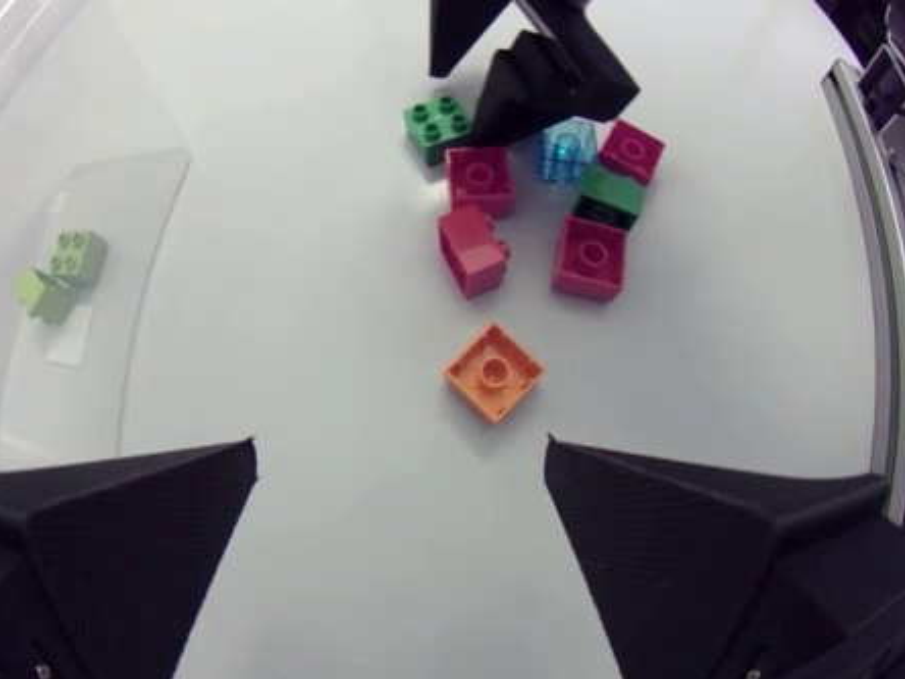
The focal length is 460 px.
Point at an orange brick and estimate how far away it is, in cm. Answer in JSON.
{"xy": [492, 376], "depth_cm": 19.9}
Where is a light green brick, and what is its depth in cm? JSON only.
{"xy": [58, 298], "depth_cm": 23.2}
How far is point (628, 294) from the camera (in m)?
0.21
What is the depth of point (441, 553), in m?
0.19
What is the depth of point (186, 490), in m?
0.07
